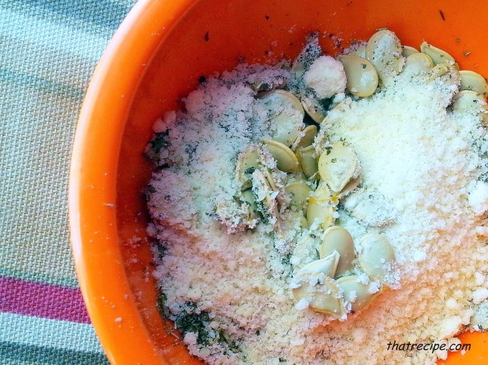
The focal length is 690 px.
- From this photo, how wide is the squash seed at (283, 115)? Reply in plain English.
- Best guess: 11 mm.
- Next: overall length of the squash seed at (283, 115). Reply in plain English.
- That's around 18 mm.
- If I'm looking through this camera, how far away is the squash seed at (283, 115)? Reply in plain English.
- About 224 mm.
